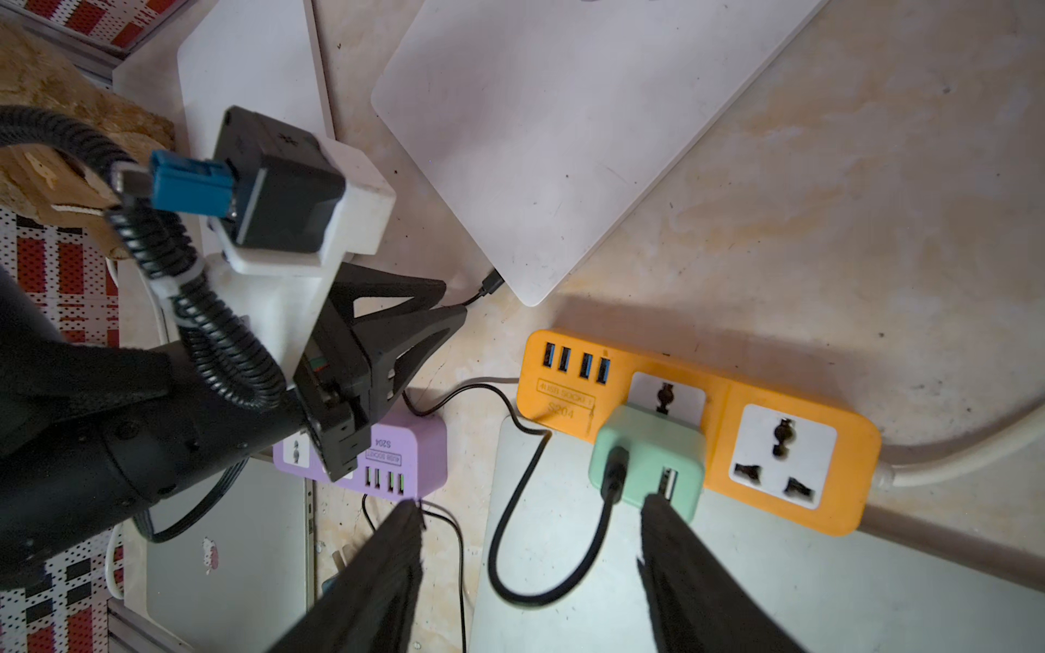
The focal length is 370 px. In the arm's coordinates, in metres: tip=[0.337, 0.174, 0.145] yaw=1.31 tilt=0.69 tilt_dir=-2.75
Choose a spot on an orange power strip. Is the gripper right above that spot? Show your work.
Orange power strip: pixel (791, 453)
Where the gripper would land: (591, 466)
Offset right in the image ≈ 0.075 m
Offset up in the image ≈ 0.003 m
Image right, in the arm's axes = (cos(yaw), sin(yaw)) = (cos(1.31), sin(1.31)) = (0.258, 0.966)
Image up, in the arm's axes = (-sin(yaw), cos(yaw)) = (-0.966, 0.258)
Move = offset right * image right + offset up * image up = 0.075 * (0.258, 0.966) + 0.003 * (-0.966, 0.258) = (0.016, 0.073) m
New position = tip + move = (0.337, 0.174) + (0.016, 0.073) = (0.353, 0.247) m
Distance to move = sqrt(0.016^2 + 0.073^2) = 0.075 m
Lined up (within 0.02 m)? 0.075 >= 0.02, so no
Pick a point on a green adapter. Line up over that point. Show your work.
Green adapter: pixel (650, 463)
Where the gripper would land: (591, 466)
Offset right in the image ≈ 0.023 m
Offset up in the image ≈ 0.004 m
Image right, in the arm's axes = (cos(yaw), sin(yaw)) = (cos(1.31), sin(1.31)) = (0.258, 0.966)
Image up, in the arm's axes = (-sin(yaw), cos(yaw)) = (-0.966, 0.258)
Move = offset right * image right + offset up * image up = 0.023 * (0.258, 0.966) + 0.004 * (-0.966, 0.258) = (0.002, 0.023) m
New position = tip + move = (0.337, 0.174) + (0.002, 0.023) = (0.339, 0.197) m
Distance to move = sqrt(0.002^2 + 0.023^2) = 0.023 m
Lined up before moving (within 0.02 m)? 0.023 >= 0.02, so no
